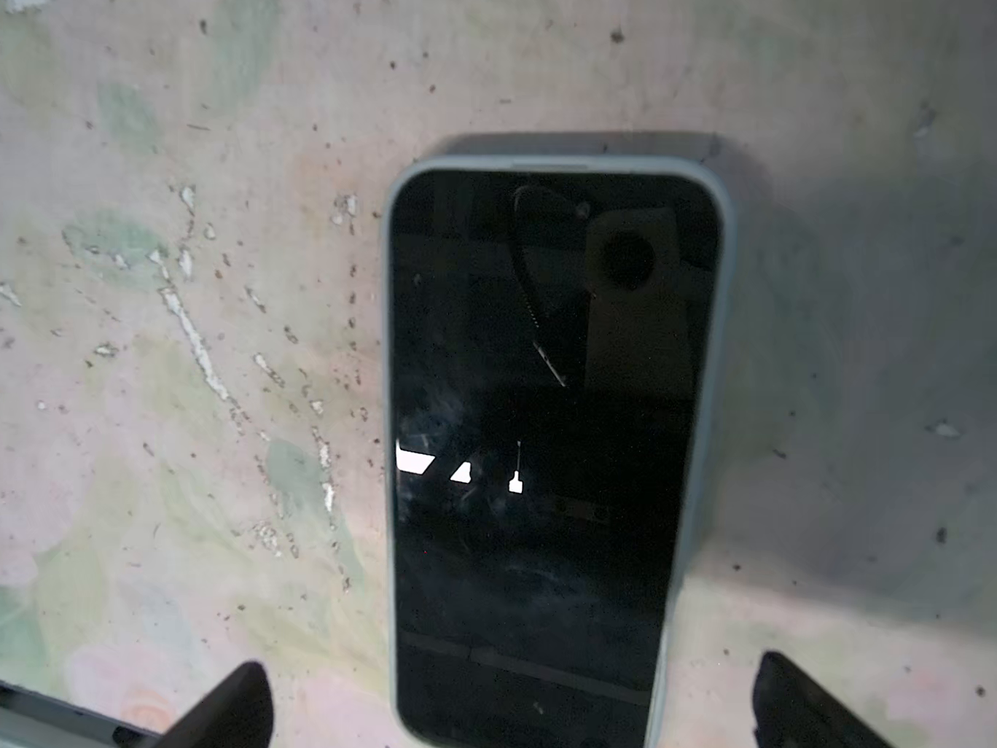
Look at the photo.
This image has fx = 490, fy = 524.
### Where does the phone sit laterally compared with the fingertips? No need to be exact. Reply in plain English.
Something like 12 mm to the right.

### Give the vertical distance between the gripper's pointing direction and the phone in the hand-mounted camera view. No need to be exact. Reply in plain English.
Roughly 21 mm up.

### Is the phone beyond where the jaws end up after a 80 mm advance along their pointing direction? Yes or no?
No

